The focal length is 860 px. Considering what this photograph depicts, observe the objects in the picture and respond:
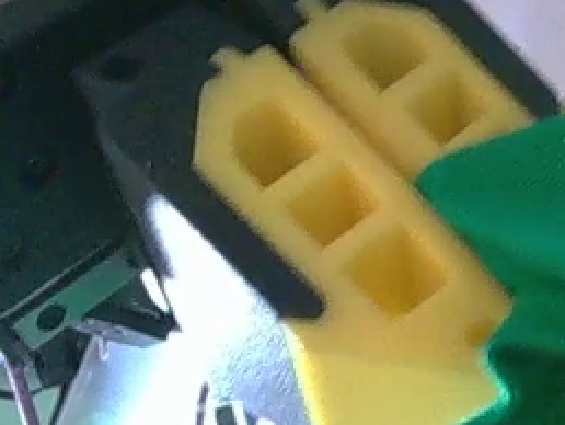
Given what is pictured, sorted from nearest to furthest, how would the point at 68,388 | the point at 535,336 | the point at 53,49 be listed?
the point at 535,336, the point at 53,49, the point at 68,388

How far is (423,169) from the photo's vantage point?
0.369 feet

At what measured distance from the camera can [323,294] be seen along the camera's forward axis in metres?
0.10

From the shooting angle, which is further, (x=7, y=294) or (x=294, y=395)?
(x=7, y=294)

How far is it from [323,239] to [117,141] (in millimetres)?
29

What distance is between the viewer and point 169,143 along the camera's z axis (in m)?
0.11

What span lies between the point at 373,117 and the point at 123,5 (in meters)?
0.04

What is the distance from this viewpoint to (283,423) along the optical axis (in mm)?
130

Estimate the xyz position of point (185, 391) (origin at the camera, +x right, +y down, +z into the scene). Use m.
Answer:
(-0.070, 0.129, 0.620)

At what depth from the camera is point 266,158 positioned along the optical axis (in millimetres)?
119

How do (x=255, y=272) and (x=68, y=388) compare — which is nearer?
(x=255, y=272)

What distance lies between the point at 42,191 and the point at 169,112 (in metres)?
0.03

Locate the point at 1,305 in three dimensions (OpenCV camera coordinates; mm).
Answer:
(-46, 16, 147)

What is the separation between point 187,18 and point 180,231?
0.03 meters

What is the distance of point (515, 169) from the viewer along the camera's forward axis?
0.11 metres

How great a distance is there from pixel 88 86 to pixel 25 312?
49 mm

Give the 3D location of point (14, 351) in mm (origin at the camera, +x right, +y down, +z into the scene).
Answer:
(-47, 25, 157)

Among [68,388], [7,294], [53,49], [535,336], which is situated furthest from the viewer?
[68,388]

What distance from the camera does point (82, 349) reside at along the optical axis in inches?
35.06

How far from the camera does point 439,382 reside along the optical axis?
0.10 meters

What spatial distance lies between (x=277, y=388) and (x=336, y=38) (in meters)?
0.05

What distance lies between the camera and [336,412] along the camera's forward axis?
0.365ft

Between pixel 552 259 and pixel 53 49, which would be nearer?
pixel 552 259
